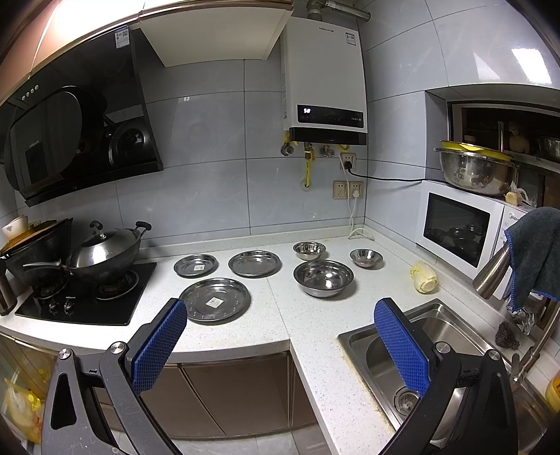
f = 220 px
* **viewer distance to the counter at pixel 277,317:** 21 inches
* **foreground pick, the sink at pixel 438,336 vs the lidded wok at pixel 104,252:** The sink
* **depth at the large bowl at pixel 323,278:** 27 inches
* **real distance the counter at pixel 277,317 to the large bowl at pixel 323,278:** 9 inches
* **farther from lens, pixel 168,216 or the big plate at pixel 215,300:** Pixel 168,216
* **pixel 264,249 distance from lens:** 36 inches
* **d(the lidded wok at pixel 104,252, the sink at pixel 438,336):** 40 inches
